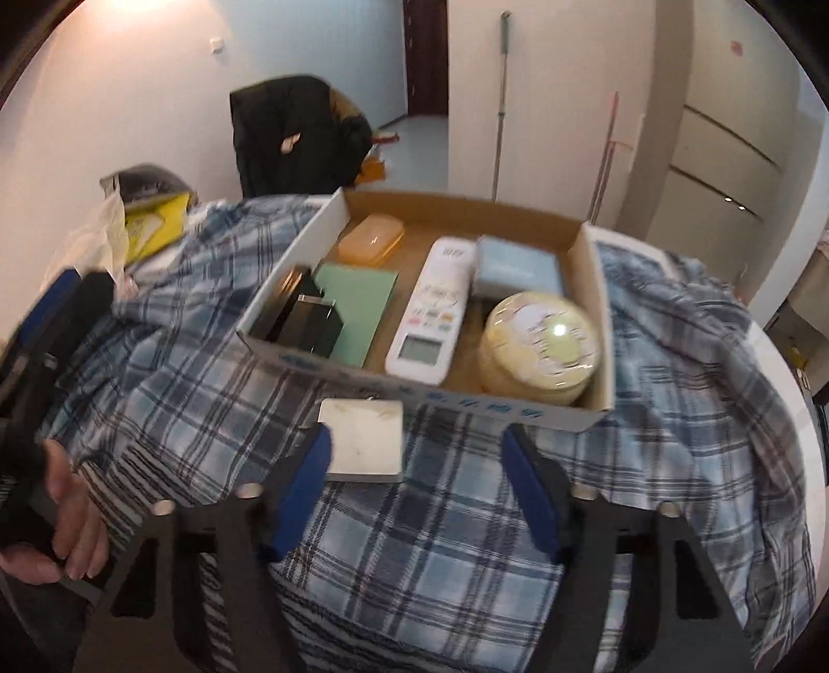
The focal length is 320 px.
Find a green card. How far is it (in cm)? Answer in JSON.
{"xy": [358, 306], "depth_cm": 23.9}
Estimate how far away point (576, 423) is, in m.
0.168
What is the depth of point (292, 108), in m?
1.001
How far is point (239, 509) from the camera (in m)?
0.063
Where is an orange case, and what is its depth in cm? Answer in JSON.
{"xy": [371, 238], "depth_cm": 26.9}
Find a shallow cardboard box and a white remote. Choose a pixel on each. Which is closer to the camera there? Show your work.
Shallow cardboard box: pixel (601, 332), depth ≈ 18.2 cm
White remote: pixel (433, 311), depth ≈ 22.3 cm
Compare the depths: 18.2 < 22.3
Closer: shallow cardboard box
